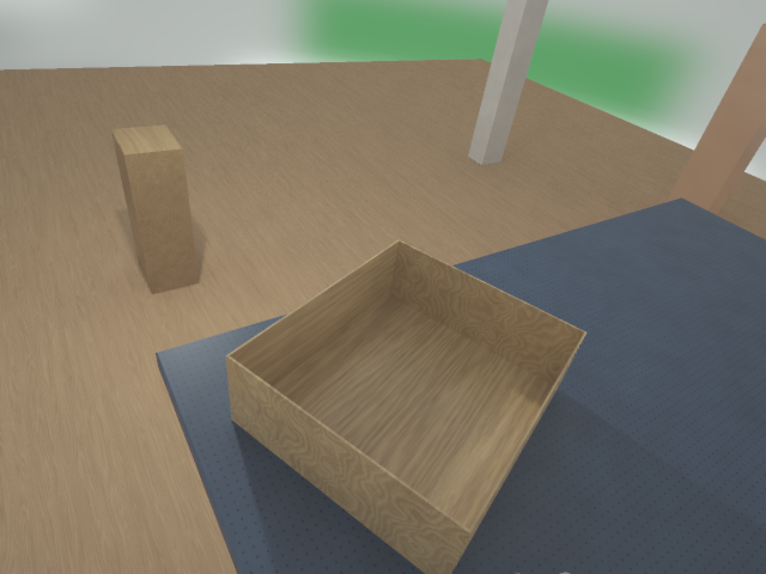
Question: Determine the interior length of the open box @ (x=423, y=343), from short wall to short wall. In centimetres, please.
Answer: roughly 29 centimeters

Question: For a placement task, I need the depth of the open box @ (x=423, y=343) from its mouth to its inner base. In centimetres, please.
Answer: roughly 10 centimeters

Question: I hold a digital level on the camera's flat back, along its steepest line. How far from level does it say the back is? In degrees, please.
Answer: roughly 52 degrees

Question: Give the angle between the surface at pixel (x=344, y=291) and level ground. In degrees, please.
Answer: roughly 90 degrees

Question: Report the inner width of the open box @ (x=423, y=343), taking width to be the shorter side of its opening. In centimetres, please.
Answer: roughly 26 centimeters

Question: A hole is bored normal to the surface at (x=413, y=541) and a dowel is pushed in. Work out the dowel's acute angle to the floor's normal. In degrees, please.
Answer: roughly 90 degrees

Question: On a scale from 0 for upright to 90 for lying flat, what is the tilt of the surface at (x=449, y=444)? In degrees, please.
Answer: roughly 90 degrees

